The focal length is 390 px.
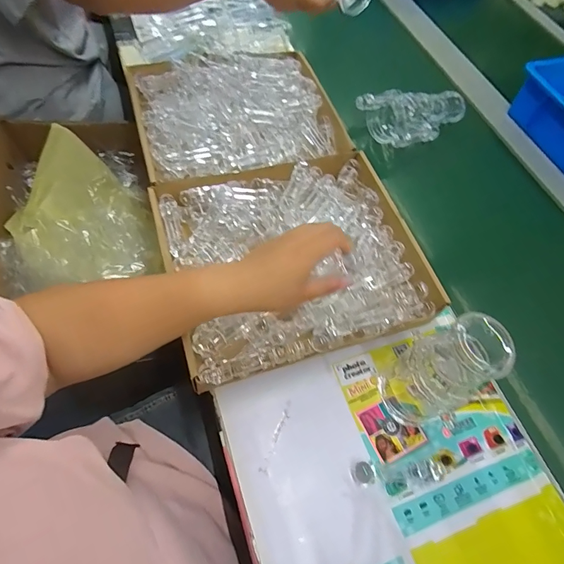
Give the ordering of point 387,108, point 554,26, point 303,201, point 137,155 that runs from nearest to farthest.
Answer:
point 303,201
point 387,108
point 137,155
point 554,26

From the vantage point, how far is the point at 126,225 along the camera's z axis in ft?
2.713

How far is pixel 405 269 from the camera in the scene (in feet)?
1.657

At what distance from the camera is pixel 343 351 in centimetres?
48.5

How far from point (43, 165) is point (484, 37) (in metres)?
1.398

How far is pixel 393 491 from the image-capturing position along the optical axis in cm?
41.2

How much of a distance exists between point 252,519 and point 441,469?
0.203 meters

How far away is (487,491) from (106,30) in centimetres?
131.3

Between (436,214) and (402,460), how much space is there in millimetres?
687

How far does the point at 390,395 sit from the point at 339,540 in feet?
0.525

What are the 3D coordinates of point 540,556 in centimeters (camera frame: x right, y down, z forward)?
(26.4, 27.9, 39.8)

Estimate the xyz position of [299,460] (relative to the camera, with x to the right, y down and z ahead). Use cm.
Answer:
(1.9, 19.2, 41.7)

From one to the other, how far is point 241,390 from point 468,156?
72.2cm

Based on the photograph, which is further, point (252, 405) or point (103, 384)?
point (103, 384)

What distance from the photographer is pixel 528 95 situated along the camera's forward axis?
0.703 m

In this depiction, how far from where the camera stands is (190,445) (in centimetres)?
51.3

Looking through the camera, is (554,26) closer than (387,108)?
No

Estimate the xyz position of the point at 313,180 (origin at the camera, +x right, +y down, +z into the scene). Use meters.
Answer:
(0.045, -0.148, 0.562)

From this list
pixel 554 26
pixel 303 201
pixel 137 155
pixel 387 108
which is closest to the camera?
pixel 303 201

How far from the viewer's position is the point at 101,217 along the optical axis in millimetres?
781

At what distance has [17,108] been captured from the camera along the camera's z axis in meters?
0.784

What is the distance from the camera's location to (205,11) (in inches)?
29.07
